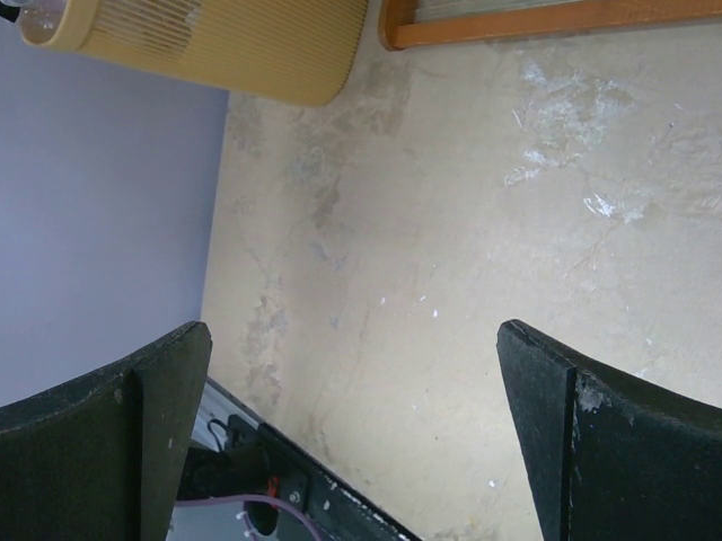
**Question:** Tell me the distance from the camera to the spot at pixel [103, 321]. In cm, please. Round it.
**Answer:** It's roughly 76 centimetres from the lens.

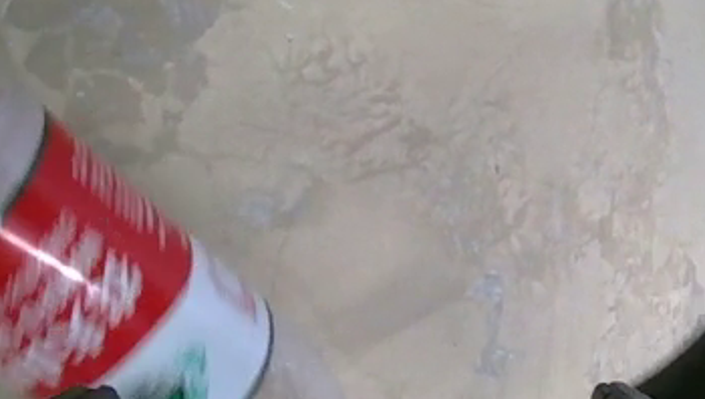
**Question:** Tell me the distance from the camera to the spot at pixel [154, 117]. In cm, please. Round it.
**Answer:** It's roughly 30 centimetres from the lens.

